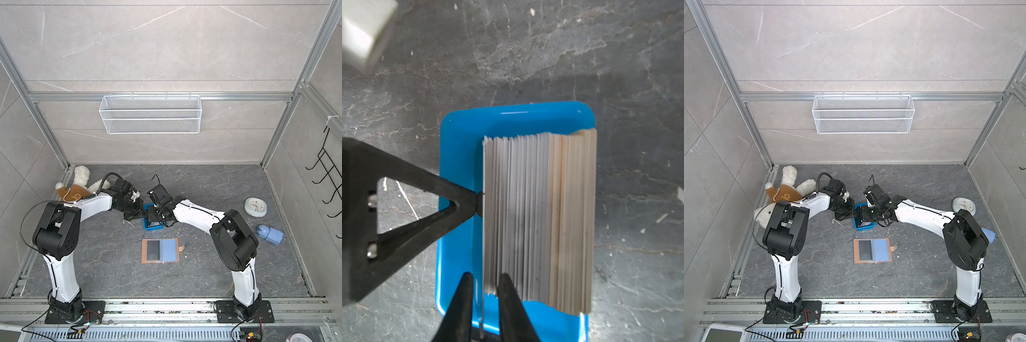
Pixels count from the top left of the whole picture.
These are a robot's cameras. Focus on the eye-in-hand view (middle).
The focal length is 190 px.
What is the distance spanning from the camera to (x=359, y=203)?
0.074 metres

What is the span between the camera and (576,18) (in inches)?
5.94

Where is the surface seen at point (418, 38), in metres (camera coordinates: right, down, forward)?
(-0.095, -0.124, 0.182)

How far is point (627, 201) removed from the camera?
0.470 feet

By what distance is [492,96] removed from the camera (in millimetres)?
165

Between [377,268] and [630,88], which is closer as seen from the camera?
[377,268]

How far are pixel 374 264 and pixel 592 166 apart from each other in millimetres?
112

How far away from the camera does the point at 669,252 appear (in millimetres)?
138

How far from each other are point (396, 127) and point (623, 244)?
220 mm

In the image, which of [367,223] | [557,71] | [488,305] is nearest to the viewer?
[367,223]

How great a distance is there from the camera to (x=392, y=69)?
0.188 metres

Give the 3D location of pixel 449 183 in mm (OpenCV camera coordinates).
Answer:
(-39, 7, 112)

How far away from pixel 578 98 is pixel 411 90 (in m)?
0.155

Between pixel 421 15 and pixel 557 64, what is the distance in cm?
14.4

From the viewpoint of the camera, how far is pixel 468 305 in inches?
2.76

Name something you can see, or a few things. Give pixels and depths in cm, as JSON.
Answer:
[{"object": "blue tray", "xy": [460, 132], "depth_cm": 13.6}, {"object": "credit cards", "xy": [535, 207], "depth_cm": 10.7}]

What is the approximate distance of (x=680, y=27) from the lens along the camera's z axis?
13.8 centimetres

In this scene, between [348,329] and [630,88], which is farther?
[348,329]
